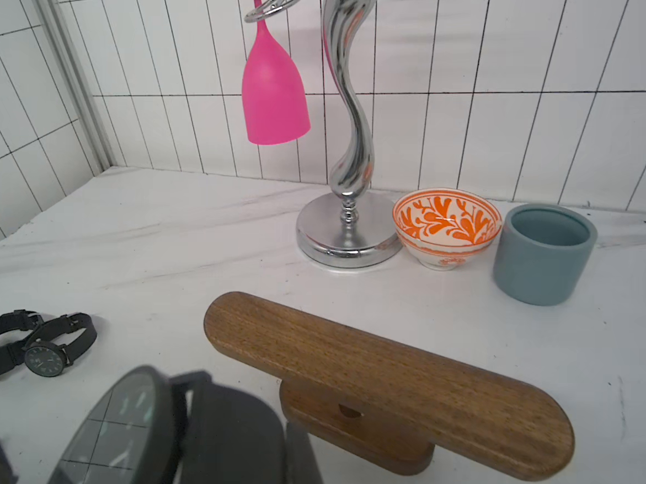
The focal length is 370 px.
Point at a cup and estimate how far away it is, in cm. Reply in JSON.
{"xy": [531, 270], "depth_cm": 36.4}
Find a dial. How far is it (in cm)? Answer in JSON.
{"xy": [46, 363], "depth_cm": 38.3}
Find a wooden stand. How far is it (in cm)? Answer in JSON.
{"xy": [388, 399], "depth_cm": 24.5}
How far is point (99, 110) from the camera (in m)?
0.804
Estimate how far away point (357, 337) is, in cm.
27.7
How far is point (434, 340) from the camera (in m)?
0.367
